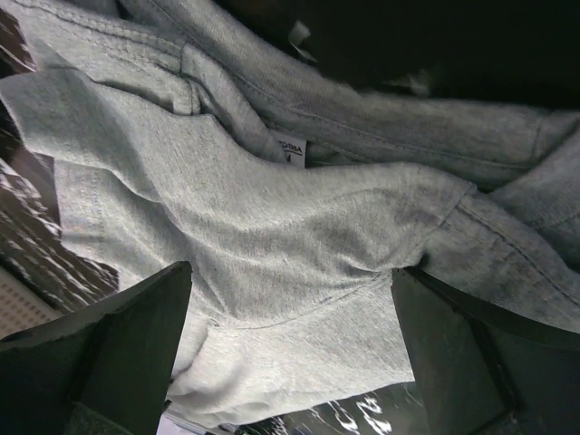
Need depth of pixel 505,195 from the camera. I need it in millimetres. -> Around 117 millimetres.
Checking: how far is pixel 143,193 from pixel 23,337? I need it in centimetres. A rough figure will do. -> About 12 centimetres.
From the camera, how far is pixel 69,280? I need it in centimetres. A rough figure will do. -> Its depth is about 42 centimetres.
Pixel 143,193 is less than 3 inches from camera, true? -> No
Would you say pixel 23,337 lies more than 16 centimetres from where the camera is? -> No
